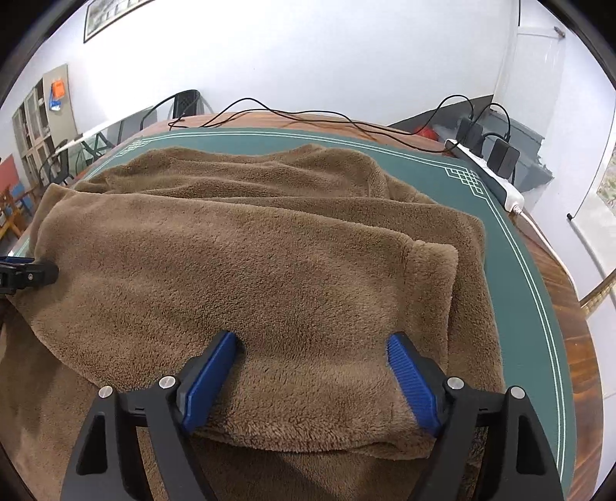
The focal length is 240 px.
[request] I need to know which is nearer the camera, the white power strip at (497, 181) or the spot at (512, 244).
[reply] The spot at (512, 244).
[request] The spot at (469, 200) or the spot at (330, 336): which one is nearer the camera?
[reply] The spot at (330, 336).
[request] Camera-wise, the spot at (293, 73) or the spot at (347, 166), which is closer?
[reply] The spot at (347, 166).
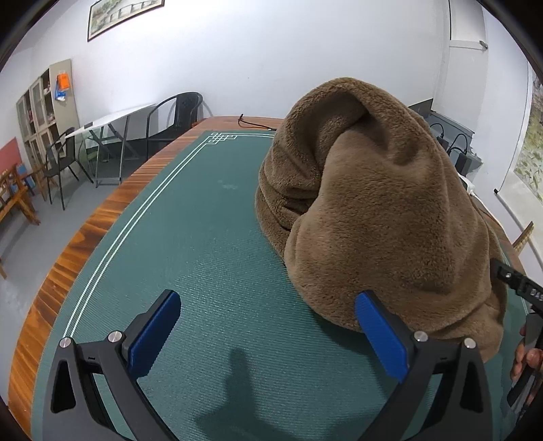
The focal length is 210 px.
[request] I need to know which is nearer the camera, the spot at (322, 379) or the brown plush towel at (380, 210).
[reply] The brown plush towel at (380, 210).
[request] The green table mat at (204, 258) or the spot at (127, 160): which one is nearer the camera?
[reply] The green table mat at (204, 258).
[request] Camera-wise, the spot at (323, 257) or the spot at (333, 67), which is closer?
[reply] The spot at (323, 257).
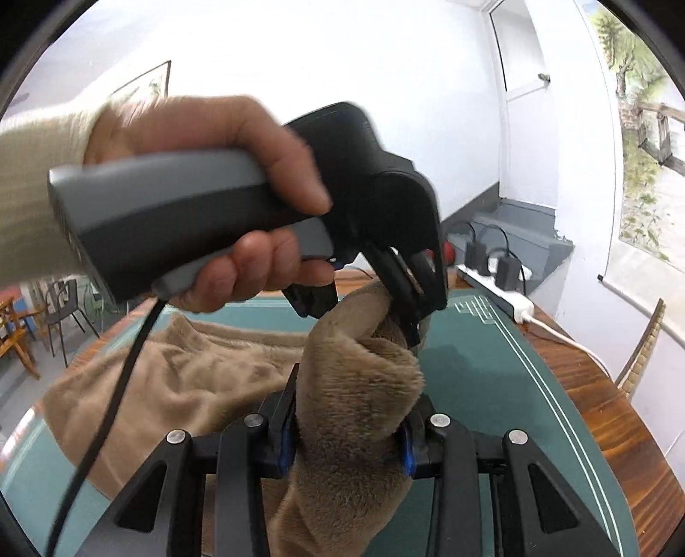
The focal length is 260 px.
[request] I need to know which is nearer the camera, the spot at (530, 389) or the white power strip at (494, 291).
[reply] The spot at (530, 389).
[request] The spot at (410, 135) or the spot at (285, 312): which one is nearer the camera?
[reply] The spot at (285, 312).
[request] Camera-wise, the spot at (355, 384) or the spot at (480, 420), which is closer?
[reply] The spot at (355, 384).
